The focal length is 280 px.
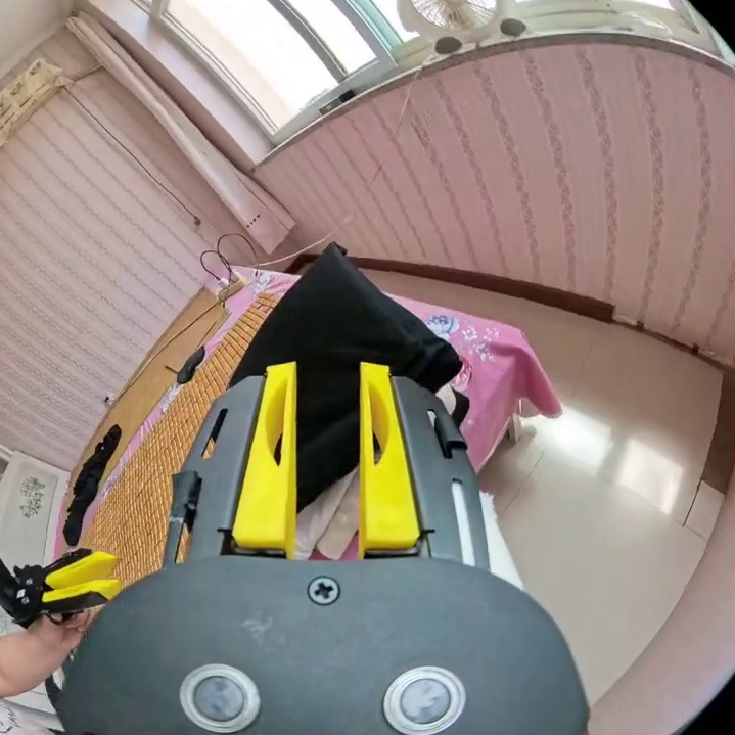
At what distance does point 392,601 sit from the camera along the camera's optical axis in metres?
0.042

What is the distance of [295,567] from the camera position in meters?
0.045

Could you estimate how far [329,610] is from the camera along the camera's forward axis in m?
0.040

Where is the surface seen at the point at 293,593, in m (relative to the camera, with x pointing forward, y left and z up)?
(0.041, 0.012, -0.041)

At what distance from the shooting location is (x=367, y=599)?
0.042 meters

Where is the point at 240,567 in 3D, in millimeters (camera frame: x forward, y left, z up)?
(43, 23, -38)

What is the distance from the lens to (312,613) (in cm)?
3.9

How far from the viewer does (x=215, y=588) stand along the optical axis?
39 mm

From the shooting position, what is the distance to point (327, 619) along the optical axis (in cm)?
3.8

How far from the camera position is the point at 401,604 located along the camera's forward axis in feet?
0.137

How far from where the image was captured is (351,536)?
13.27 inches
